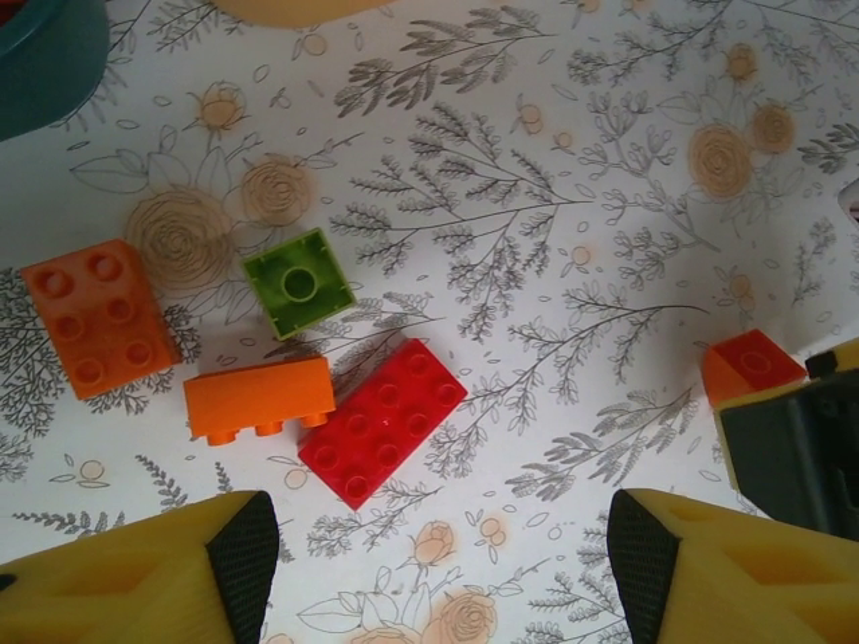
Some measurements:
How far does the square orange brick located at <97, 307> lie from the point of view of this shot? A rough figure will do.
Around 175 mm.

15 mm of clearance, enough for the red lego located at <389, 416>? Reply YES or NO.
NO

What depth would a depth sensor at the camera report for the red lego located at <389, 416>? A rough figure will do.
About 200 mm.

How wide is the green cube located at <297, 278>, for grasping purposes? A rough figure will do.
The green cube located at <297, 278>: about 30 mm.

Whats the length of the red lego located at <389, 416>
A rough figure will do.
Somewhere around 62 mm.

What's the camera depth reading for the green cube located at <297, 278>? A rough figure will do.
It's 191 mm away.

